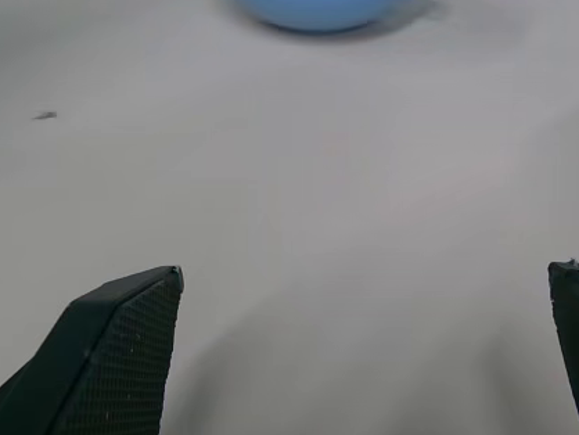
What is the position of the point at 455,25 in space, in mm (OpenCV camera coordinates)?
(95, -110, 308)

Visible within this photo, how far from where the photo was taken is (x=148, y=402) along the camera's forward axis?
0.279 ft

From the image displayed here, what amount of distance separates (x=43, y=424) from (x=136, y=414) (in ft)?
0.069

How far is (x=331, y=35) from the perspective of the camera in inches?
11.62

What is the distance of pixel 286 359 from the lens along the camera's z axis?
14.5 cm

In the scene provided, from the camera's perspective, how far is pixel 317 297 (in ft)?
0.528

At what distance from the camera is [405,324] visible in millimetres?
153

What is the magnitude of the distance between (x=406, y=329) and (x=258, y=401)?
0.046m

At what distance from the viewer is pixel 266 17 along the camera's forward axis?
28.6 cm

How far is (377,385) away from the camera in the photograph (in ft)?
0.456

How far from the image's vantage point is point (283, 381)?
0.459 feet

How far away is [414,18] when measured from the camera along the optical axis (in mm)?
314

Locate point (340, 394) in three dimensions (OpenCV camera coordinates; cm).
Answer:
(1.3, 4.5, 13.8)

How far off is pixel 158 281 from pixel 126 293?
0.040ft

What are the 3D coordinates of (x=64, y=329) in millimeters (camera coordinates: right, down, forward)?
(-30, 15, 73)
